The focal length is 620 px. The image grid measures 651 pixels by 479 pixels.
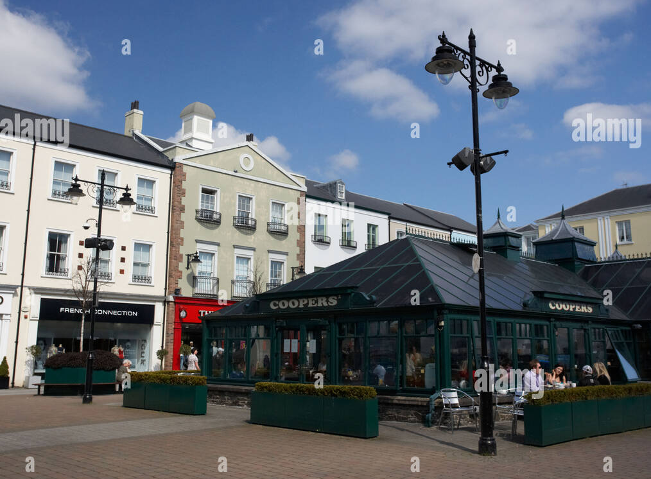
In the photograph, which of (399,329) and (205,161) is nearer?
(399,329)

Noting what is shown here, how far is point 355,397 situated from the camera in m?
13.7

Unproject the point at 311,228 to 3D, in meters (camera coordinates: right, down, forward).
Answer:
(-0.90, -0.73, 40.41)

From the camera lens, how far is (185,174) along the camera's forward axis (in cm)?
3399

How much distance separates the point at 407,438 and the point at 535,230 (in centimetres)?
5112

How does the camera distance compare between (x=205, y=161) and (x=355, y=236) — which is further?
(x=355, y=236)

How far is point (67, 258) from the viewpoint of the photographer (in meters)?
29.3

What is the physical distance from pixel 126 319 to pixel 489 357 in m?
19.6

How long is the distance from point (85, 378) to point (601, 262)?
23005 millimetres

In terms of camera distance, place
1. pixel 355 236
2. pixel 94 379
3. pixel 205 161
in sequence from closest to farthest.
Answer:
pixel 94 379, pixel 205 161, pixel 355 236

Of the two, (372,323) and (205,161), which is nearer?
(372,323)

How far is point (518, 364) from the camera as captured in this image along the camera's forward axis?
1829cm

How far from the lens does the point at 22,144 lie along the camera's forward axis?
1115 inches

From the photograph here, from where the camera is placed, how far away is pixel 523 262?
2559cm

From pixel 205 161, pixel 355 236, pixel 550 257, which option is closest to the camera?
pixel 550 257

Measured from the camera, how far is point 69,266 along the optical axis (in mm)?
29317

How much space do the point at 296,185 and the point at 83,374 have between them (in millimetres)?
19589

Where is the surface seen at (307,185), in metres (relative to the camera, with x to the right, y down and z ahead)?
(-1.25, -3.77, 43.96)

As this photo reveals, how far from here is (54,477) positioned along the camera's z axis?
29.8 ft

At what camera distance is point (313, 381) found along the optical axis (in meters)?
18.8

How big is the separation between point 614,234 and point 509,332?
37.0m

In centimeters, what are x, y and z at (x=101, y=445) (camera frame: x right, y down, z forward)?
(-436, 402, 1208)

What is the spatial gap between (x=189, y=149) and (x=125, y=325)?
10168 mm
